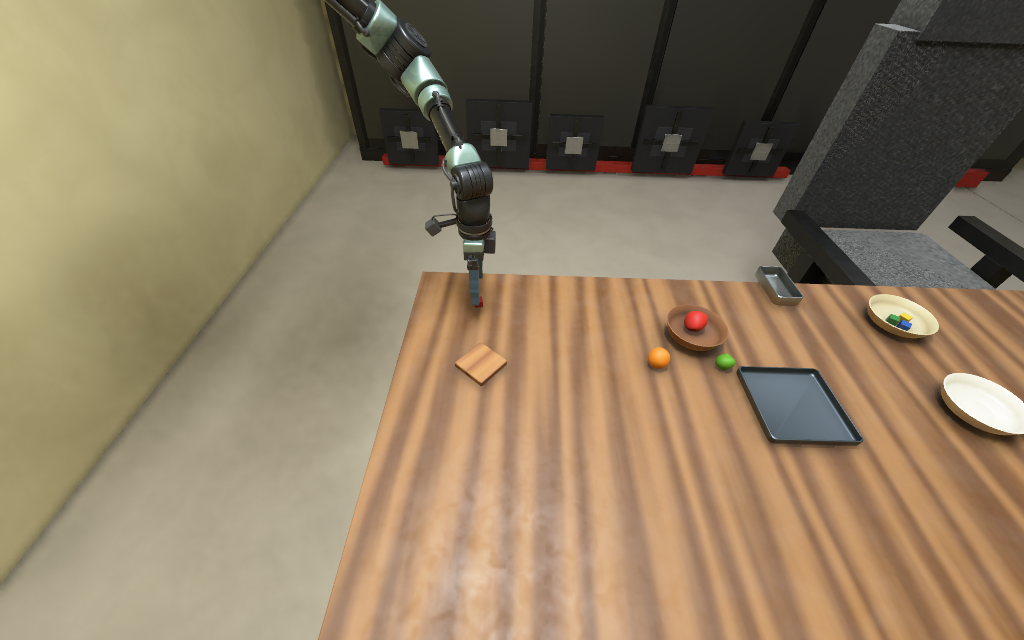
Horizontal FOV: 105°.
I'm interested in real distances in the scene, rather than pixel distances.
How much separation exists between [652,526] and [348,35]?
321.0 centimetres

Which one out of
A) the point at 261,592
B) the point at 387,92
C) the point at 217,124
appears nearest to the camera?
the point at 261,592

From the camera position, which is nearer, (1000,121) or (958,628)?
(958,628)

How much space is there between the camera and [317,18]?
2.848 metres

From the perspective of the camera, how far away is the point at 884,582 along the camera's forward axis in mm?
550

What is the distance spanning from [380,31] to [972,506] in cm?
124.9

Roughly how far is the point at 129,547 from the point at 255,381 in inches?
24.99

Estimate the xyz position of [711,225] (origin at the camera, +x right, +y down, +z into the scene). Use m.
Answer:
(1.318, -0.624, 2.632)

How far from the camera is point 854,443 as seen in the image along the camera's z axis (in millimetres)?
684

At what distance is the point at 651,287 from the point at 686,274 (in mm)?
1436

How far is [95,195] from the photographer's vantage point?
4.515 ft

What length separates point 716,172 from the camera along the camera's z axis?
3.093 meters

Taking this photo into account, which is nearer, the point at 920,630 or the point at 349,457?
the point at 920,630

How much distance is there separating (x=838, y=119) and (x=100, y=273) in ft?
8.457

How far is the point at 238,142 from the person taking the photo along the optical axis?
2.077 meters

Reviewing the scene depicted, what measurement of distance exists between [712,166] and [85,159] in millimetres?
3526

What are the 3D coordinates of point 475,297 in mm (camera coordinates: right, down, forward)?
(-77, -47, 837)

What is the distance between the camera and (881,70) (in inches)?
46.68

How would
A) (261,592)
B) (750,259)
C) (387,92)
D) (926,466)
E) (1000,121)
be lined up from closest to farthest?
(926,466) < (261,592) < (1000,121) < (750,259) < (387,92)

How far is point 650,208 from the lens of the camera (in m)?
2.770

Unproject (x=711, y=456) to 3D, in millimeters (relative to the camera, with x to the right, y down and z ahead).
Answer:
(338, 231, 675)

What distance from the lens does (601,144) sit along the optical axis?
10.029 ft

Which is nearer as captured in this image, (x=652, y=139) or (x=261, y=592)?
(x=261, y=592)
